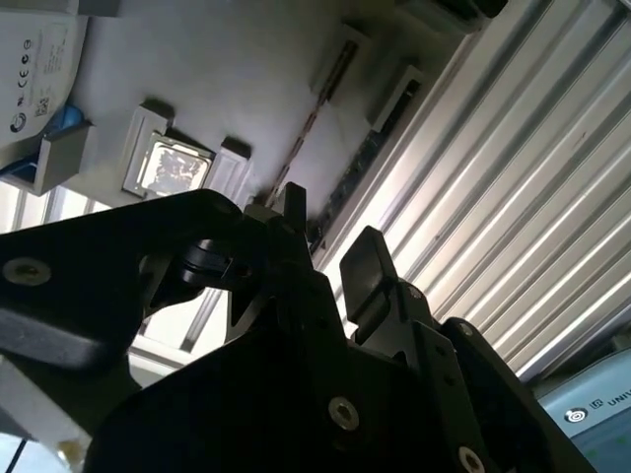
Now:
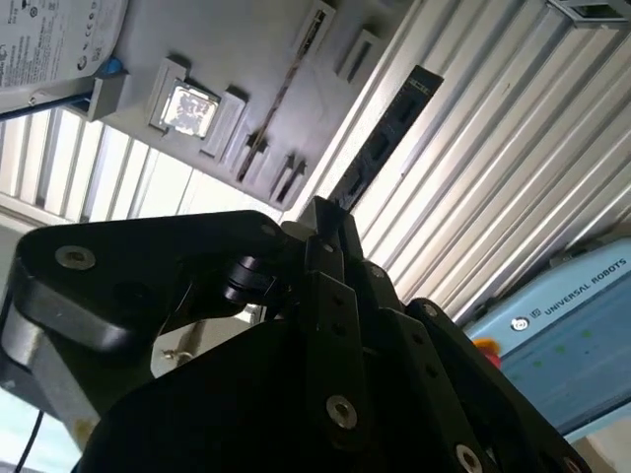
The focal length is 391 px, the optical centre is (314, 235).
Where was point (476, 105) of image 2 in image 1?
[539, 159]
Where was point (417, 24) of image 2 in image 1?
[472, 60]
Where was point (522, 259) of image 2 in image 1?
[579, 332]
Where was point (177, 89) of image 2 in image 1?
[157, 145]
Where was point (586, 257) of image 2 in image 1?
out of view
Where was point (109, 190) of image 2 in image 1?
hidden
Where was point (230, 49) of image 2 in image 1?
[226, 93]
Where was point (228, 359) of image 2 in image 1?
on the gripper
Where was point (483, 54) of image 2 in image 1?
[553, 98]
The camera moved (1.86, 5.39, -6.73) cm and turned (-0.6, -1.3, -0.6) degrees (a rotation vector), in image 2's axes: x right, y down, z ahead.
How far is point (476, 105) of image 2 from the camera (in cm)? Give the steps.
Same point in image 1: (539, 159)
Lens distortion: small
Corrected for the turn = (539, 159) rotated by (0.6, 1.3, 0.6) degrees = (552, 156)
Shift in x = 552 - 476 = 76 px
Pixels from centre = 552 - 314 = 238 px
Depth = (focal length * move right - pixels from centre * move ahead) / shift = (391 * 1.86 - 238 * (-6.73)) / 76 = (727.26 - (-1601.74)) / 76 = 2329 / 76 = 30.6 cm
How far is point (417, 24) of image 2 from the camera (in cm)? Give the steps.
Same point in image 1: (472, 60)
Lens distortion: small
Corrected for the turn = (472, 60) rotated by (0.6, 1.3, 0.6) degrees = (485, 55)
Shift in x = 485 - 417 = 68 px
Pixels from centre = 485 - 314 = 171 px
Depth = (focal length * move right - pixels from centre * move ahead) / shift = (391 * 1.86 - 171 * (-6.73)) / 68 = (727.26 - (-1150.83)) / 68 = 1878.09 / 68 = 27.6 cm
